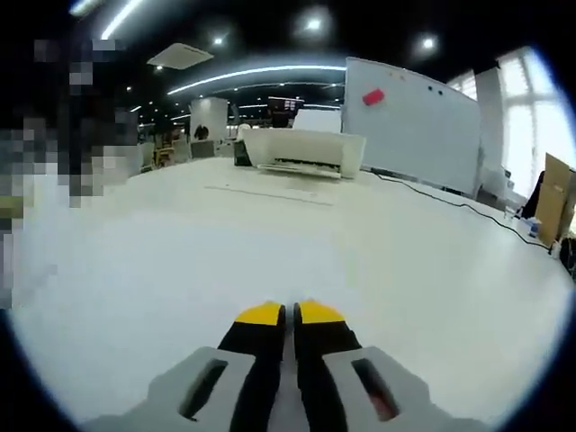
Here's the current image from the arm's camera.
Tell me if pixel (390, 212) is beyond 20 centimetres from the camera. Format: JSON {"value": true}
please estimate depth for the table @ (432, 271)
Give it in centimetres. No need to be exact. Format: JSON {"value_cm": 16}
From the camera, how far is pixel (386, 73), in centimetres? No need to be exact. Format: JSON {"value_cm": 65}
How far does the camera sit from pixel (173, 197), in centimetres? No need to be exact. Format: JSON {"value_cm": 34}
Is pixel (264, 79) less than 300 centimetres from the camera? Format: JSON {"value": false}
